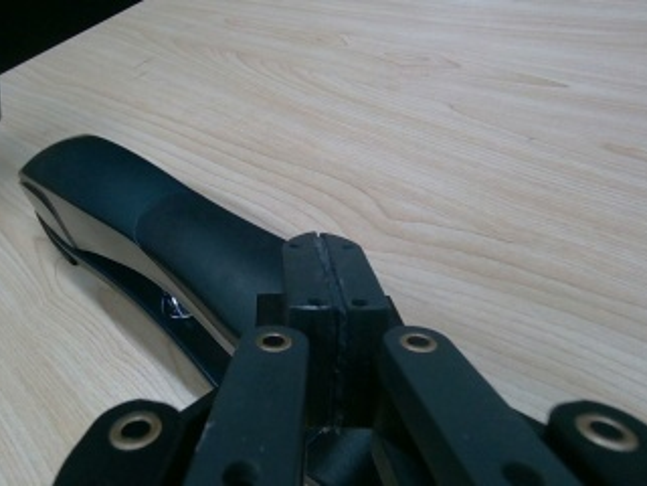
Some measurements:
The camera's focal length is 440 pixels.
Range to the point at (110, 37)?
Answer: about 454 mm
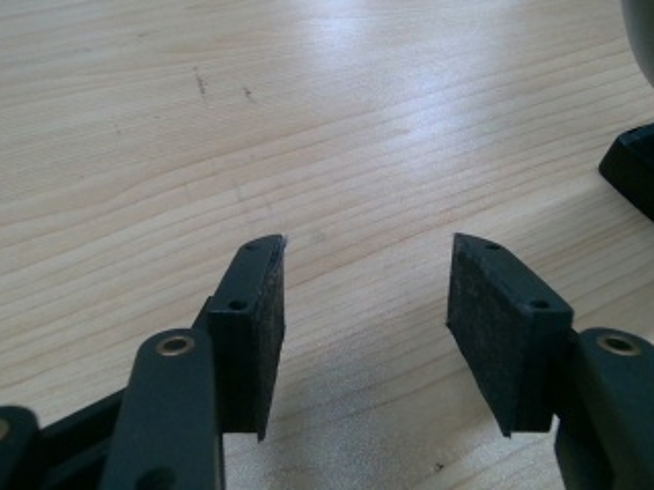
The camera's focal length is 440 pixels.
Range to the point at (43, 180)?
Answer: about 181 mm
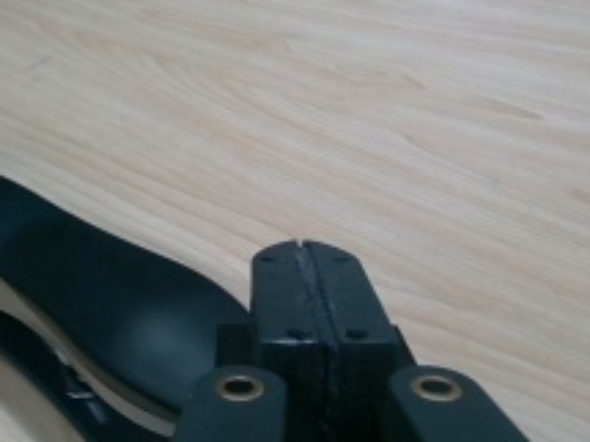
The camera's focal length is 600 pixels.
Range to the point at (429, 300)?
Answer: about 255 mm
